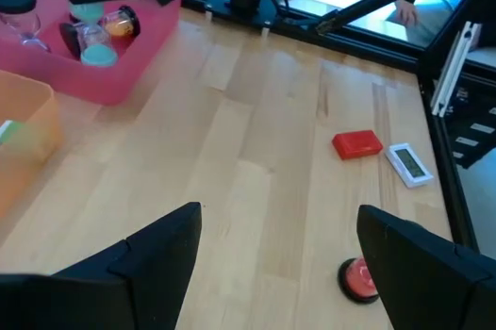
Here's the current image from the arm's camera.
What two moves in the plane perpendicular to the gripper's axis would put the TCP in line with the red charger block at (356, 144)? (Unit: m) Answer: right: 0.135 meters, down: 0.063 meters
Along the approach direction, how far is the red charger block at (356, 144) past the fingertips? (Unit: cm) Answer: 30.5 centimeters
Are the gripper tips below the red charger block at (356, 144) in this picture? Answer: yes
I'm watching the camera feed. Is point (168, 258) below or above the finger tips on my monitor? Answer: below
